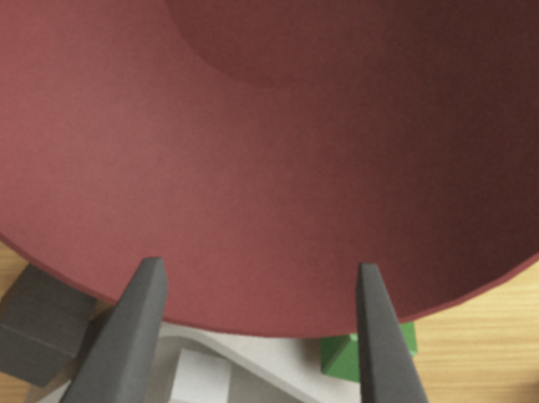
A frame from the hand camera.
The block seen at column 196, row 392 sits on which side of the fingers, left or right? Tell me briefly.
Confirmed: left.
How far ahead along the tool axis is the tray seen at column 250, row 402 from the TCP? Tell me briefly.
It's 3.3 inches.
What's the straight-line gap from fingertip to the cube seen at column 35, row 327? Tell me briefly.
It measures 6.9 inches.
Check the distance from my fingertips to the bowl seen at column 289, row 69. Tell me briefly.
Around 3.7 inches to the bowl.
